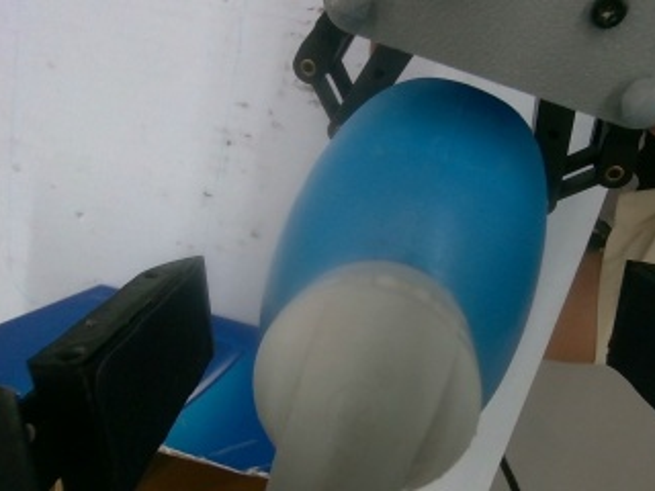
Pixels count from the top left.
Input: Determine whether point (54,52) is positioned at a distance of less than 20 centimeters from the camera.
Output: no
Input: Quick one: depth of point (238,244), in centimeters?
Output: roughly 38.2 centimeters
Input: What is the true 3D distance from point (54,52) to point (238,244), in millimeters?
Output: roughly 211 millimeters
